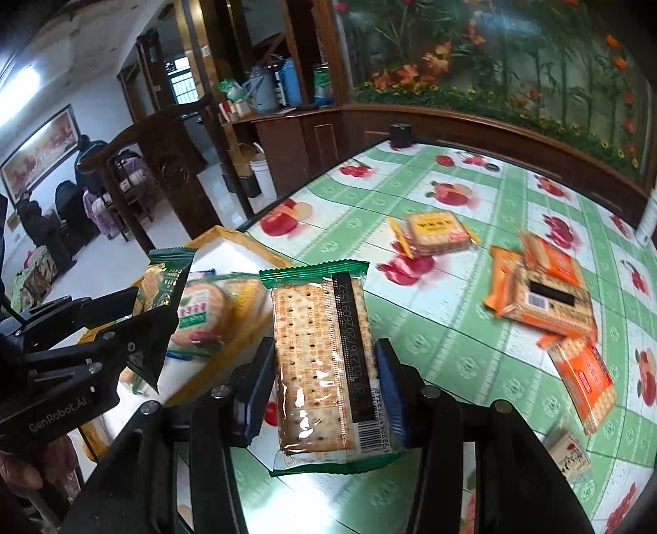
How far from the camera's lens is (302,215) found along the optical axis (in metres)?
0.38

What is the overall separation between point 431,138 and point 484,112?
0.31m

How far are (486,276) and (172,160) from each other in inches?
28.97

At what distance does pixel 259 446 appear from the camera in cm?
16.5

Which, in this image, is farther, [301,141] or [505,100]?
[301,141]

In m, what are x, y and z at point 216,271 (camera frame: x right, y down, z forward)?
(-0.139, -0.008, 0.302)

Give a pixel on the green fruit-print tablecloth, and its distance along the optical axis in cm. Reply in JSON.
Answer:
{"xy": [431, 336], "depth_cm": 20.9}

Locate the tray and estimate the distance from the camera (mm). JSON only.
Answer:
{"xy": [246, 242], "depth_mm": 281}

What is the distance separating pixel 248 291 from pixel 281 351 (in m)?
0.15

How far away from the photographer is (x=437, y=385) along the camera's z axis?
178 mm

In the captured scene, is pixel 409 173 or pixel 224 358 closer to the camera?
pixel 224 358

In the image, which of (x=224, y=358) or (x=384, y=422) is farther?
(x=224, y=358)

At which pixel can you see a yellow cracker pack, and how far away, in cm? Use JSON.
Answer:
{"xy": [439, 231], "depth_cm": 27.4}

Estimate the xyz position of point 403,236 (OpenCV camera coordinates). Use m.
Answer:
(0.091, -0.048, 0.287)

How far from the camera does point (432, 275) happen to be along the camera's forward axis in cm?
25.6

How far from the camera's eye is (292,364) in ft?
0.35

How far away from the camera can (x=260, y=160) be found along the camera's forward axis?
174.3cm

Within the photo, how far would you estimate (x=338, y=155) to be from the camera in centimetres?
138.9

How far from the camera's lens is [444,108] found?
2.945 ft

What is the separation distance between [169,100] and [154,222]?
170.2cm

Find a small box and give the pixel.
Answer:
(568, 452)
